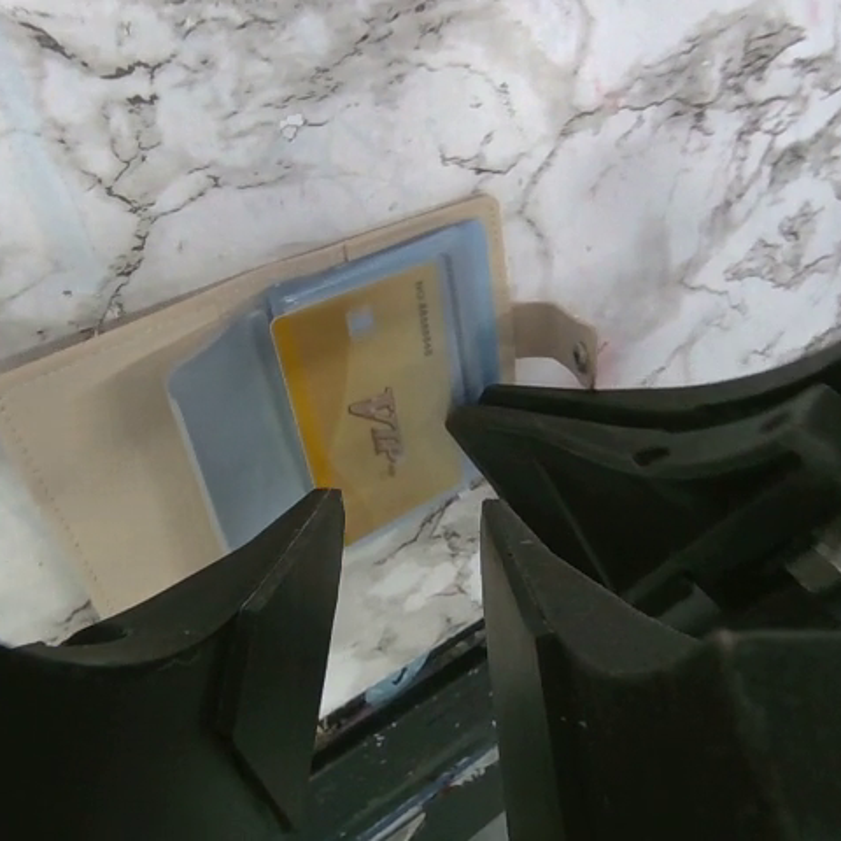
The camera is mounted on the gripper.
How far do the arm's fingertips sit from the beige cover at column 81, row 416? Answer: 9 cm.
